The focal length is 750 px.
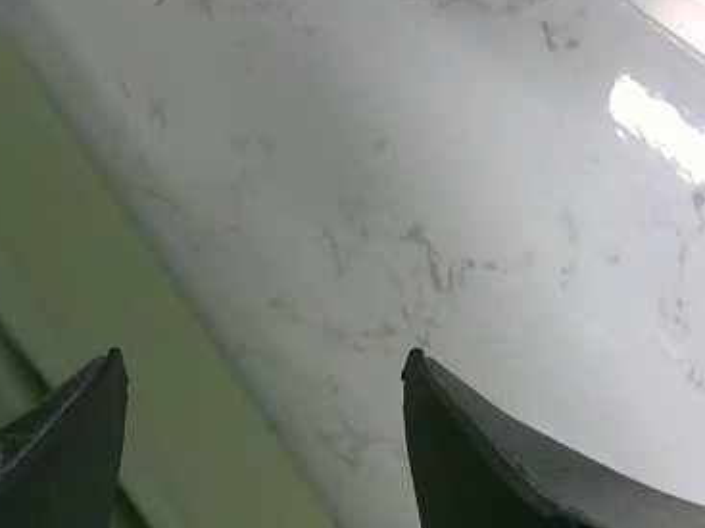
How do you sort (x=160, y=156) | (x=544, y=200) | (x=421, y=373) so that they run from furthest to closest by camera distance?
(x=160, y=156), (x=544, y=200), (x=421, y=373)

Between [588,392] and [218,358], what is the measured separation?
0.12m

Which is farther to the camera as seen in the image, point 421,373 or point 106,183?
point 106,183

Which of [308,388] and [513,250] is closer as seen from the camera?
[513,250]

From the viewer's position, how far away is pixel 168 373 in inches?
8.64

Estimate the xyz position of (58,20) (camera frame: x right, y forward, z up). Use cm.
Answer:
(-10.0, 24.6, 8.3)

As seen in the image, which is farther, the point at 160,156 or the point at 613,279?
the point at 160,156

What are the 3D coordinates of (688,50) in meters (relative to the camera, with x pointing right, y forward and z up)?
(0.089, 0.210, 0.057)

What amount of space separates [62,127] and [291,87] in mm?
80

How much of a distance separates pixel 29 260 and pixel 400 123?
116 millimetres

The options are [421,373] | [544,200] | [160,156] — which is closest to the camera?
[421,373]

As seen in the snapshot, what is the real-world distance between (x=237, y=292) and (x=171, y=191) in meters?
0.04

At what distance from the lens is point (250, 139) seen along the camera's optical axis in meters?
0.24

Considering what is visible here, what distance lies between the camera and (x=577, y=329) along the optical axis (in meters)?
0.24

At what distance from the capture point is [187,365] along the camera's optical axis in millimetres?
230

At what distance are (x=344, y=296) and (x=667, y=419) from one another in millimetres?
107

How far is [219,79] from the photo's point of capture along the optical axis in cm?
24.0

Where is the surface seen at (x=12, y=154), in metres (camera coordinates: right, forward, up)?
(-0.099, 0.210, 0.032)

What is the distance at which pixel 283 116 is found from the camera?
0.786 feet

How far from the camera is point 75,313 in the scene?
7.72 inches

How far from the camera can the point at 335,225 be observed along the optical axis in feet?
0.81

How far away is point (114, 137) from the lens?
25.5 cm

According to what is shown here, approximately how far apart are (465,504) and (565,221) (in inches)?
5.64
